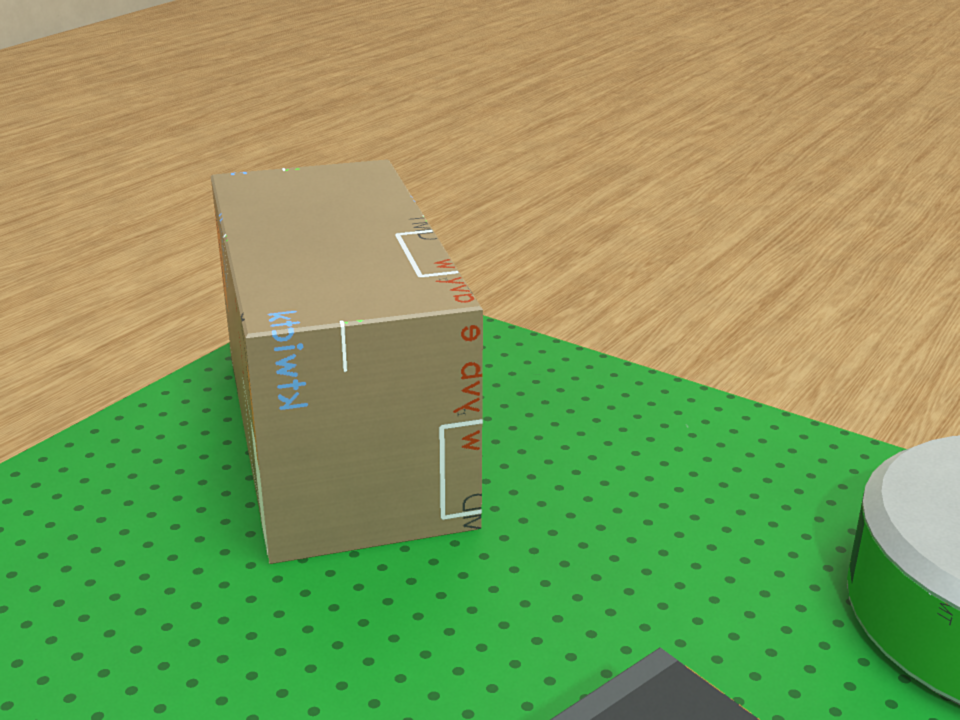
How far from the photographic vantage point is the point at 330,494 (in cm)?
32.3

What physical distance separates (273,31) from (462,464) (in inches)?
136.13

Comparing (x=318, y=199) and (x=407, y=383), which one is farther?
(x=318, y=199)

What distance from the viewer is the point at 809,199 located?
7.653 ft

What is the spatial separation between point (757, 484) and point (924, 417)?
4.418ft

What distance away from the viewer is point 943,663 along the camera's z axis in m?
0.28

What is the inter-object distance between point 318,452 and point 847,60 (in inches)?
129.50

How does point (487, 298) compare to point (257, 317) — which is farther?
point (487, 298)

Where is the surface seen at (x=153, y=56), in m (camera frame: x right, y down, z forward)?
(-0.931, -0.865, 3.296)

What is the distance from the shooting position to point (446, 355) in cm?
31.2

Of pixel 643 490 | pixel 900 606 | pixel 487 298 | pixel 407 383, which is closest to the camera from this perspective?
pixel 900 606

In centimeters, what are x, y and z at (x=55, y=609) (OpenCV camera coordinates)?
(-11.5, 6.7, 31.3)

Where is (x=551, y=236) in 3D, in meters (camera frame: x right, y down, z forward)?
(0.134, -0.231, 2.159)

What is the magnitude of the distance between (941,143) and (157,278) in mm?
1776

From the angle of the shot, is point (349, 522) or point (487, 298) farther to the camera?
point (487, 298)

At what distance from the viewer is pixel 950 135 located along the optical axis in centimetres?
269.8

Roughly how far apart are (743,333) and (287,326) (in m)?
1.59

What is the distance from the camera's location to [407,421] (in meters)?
0.32

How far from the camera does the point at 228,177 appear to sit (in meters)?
0.39

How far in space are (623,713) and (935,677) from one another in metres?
0.10

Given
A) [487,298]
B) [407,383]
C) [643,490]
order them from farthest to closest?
[487,298] > [643,490] > [407,383]

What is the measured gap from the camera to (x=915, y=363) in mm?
1738

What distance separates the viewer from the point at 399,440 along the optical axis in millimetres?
321
